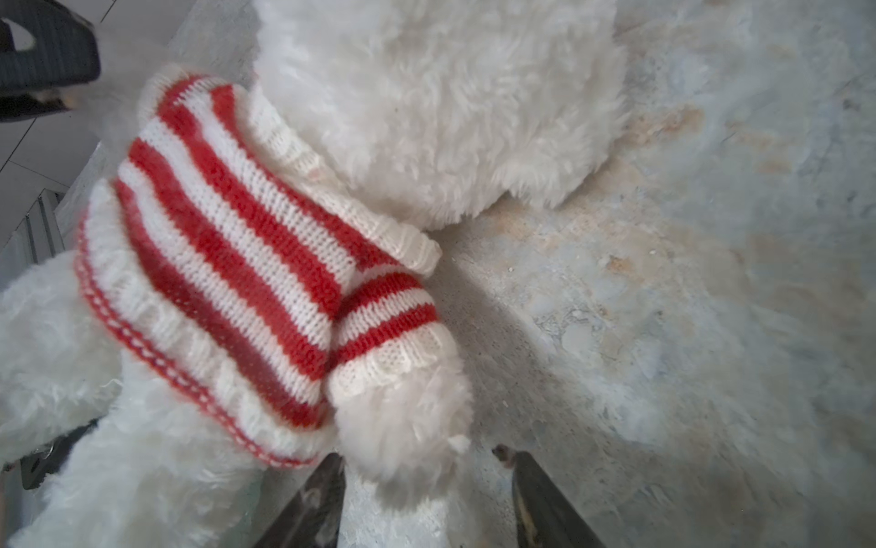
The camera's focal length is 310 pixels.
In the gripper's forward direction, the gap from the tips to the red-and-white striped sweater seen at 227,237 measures 3.0 centimeters.
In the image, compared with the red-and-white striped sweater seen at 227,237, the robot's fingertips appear lower.
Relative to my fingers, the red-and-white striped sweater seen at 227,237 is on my left.
